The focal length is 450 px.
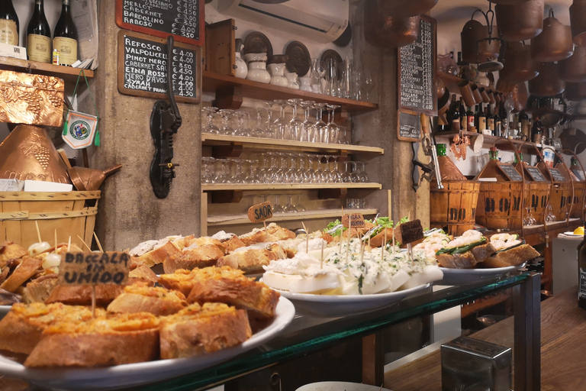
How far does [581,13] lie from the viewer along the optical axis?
401 centimetres

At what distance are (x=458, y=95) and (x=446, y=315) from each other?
4.70 metres

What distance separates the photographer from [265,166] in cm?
352

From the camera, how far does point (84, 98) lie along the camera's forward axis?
2.72m

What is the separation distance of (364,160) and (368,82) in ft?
2.47

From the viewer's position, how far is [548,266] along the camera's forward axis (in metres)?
4.98

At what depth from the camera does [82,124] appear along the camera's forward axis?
8.17ft

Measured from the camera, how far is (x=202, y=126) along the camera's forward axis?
334cm

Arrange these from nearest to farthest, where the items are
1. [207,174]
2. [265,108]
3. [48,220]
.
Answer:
[48,220], [207,174], [265,108]

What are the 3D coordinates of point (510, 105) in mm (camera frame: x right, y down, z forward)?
(3073, -1265, 6371)

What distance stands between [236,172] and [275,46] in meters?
1.37

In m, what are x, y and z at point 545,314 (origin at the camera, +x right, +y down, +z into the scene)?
(1.12, 0.53, 2.01)

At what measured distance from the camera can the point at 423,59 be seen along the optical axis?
4.41 m

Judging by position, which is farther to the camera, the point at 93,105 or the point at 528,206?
the point at 528,206

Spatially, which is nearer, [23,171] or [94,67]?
[23,171]

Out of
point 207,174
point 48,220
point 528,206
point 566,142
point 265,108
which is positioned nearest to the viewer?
point 48,220

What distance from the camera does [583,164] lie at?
755cm

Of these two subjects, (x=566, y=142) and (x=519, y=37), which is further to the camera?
(x=566, y=142)

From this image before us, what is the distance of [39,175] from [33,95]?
0.46 m

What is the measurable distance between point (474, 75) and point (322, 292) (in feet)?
16.6

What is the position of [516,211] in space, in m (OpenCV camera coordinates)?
(2.28, 0.17, 4.61)

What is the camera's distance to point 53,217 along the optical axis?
6.63 feet

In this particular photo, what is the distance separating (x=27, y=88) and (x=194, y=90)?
91 cm
